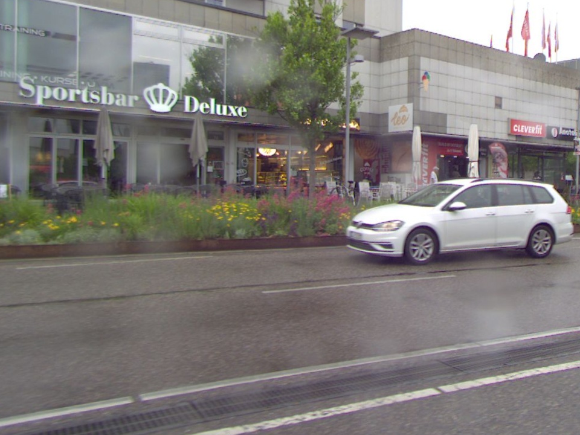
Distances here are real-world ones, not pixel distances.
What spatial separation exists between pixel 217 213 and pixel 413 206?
411 centimetres

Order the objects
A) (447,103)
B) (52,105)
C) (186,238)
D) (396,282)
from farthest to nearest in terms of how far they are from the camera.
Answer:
(447,103), (52,105), (186,238), (396,282)

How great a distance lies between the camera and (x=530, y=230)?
419 inches

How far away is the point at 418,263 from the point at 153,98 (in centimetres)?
1556

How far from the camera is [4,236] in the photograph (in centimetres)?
1079

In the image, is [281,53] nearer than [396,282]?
No

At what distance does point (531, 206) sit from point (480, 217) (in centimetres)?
119

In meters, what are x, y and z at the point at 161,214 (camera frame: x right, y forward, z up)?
(-2.42, 12.16, 0.07)

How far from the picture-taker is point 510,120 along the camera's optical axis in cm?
2997

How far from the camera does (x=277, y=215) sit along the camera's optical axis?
12.9 metres

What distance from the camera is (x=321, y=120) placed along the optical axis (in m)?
23.1

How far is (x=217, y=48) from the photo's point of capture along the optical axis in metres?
27.2

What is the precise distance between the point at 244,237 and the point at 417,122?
1339 cm

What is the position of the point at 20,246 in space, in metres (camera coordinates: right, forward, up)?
(-4.34, 10.77, -0.44)

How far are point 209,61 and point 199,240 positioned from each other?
17.9 meters

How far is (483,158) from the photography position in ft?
102

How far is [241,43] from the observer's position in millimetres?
28230

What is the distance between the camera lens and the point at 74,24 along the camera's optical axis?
72.4 ft

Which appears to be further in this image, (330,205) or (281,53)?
(281,53)

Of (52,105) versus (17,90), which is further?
(52,105)

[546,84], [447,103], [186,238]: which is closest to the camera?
[186,238]

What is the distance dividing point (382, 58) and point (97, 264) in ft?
69.7

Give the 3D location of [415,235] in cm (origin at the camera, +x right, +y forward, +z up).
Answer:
(213, 992, -30)
